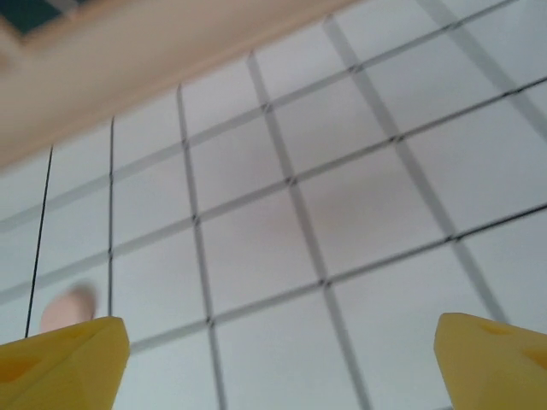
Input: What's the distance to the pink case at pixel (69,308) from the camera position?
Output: ~30.7 cm.
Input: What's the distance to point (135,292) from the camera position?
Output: ~31.3 cm.
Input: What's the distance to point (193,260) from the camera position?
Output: ~30.8 cm.
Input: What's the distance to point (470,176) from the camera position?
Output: ~25.9 cm.
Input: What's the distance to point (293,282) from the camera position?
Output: ~26.9 cm.
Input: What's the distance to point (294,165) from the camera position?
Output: ~31.8 cm.
